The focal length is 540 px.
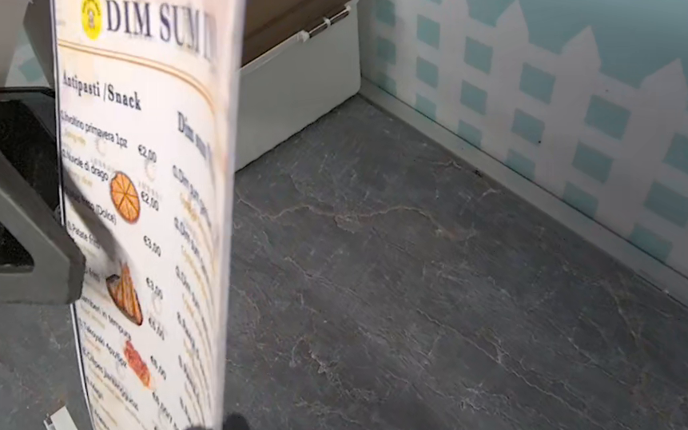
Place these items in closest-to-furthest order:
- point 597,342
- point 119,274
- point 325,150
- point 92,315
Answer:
point 119,274 < point 92,315 < point 597,342 < point 325,150

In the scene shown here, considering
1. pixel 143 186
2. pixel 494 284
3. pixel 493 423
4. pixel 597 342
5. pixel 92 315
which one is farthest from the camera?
pixel 494 284

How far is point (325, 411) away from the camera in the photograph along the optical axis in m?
0.461

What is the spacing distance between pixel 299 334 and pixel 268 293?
1.99 inches

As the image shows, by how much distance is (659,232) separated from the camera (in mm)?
528

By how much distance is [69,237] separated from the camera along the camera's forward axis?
14.8 centimetres

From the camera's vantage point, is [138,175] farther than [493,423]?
No

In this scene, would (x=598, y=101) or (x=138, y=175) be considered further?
(x=598, y=101)

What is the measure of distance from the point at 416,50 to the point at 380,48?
55 millimetres

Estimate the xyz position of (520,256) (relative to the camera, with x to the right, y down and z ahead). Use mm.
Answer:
(146, 30, 531)

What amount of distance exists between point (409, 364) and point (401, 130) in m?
0.251

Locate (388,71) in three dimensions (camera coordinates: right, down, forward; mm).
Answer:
(48, -163, 670)

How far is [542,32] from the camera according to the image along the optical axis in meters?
0.488

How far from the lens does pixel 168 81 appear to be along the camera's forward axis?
0.093 metres

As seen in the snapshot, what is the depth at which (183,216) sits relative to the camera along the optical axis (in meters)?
0.102

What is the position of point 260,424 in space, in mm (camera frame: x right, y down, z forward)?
(-73, 160, 458)

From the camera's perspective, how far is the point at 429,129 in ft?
2.111

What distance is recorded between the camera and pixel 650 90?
1.493 ft

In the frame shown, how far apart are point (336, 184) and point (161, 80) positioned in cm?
49.9

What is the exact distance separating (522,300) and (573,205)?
126mm

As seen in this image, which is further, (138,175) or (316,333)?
(316,333)

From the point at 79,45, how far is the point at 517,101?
49.2cm

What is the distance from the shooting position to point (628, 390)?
0.463 meters
